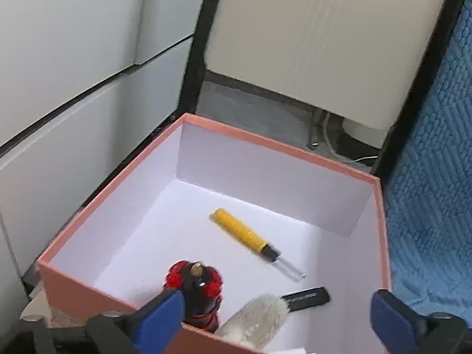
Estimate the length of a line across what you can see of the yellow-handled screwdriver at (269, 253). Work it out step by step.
True span ≈ 16.3 cm
Endpoints: (214, 212), (303, 278)
Apparent span = sqrt((303 - 214)^2 + (278 - 212)^2) = 111 px
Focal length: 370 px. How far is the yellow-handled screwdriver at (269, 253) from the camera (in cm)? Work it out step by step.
Distance = focal length * true span / apparent span = 370 * 16.3 / 111 = 54.3 cm
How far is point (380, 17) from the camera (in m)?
0.441
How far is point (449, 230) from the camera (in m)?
0.588
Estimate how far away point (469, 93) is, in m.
0.462
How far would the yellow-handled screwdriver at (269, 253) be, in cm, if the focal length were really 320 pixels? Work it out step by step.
Distance = focal length * true span / apparent span = 320 * 16.3 / 111 = 47.0 cm
